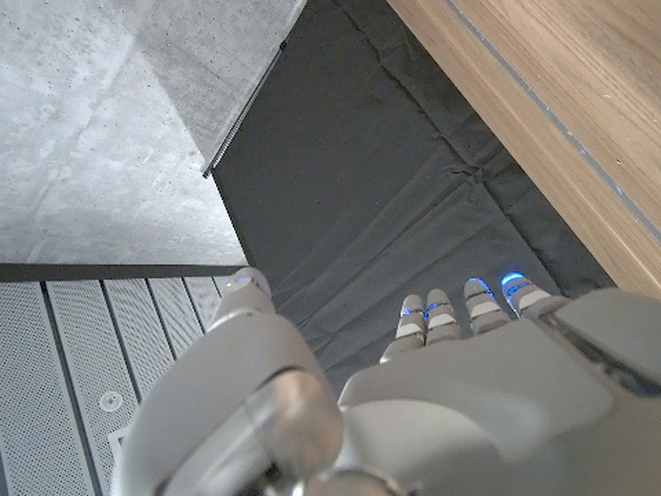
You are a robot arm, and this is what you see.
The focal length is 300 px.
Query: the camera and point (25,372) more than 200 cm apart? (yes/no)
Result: No
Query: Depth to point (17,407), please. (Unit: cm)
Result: 104.1 cm
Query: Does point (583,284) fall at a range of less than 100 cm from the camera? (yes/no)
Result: Yes
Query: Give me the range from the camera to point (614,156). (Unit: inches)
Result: 10.4 in
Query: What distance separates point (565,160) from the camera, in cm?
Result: 37.0 cm
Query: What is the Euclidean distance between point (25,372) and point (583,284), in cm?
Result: 164.2 cm
